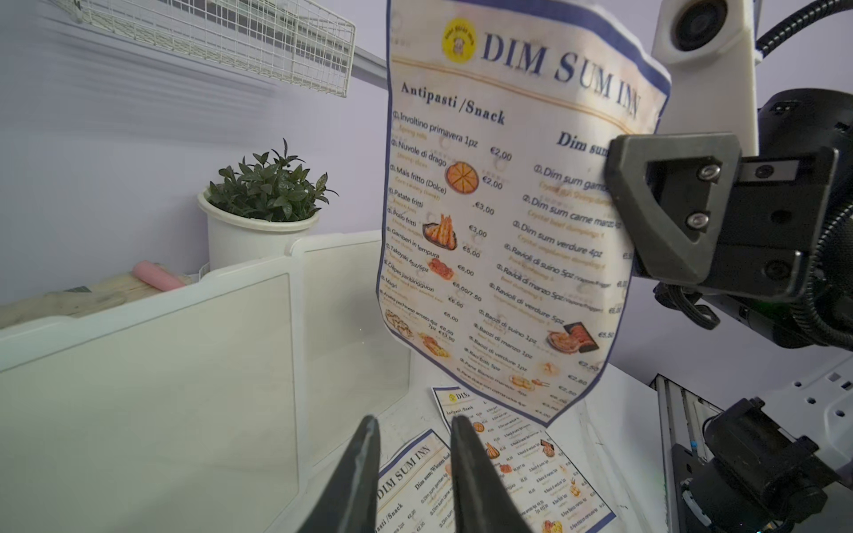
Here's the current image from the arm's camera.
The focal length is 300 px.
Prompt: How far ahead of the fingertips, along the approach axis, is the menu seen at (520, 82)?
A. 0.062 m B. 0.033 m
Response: A.

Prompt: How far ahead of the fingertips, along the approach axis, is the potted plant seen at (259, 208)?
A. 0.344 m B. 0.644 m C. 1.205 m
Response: A.

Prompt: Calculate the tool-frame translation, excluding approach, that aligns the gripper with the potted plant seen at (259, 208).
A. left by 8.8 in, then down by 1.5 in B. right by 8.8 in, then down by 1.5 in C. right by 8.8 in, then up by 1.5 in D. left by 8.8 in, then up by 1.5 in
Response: A.

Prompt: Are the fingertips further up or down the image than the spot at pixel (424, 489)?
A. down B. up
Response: B.

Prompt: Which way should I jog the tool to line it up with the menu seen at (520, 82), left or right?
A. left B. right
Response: B.

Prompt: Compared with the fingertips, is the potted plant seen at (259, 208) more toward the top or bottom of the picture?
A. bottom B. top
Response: B.

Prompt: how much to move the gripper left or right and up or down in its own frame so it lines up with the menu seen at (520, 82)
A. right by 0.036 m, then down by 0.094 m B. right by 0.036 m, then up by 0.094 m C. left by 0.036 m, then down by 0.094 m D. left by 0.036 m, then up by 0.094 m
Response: B.

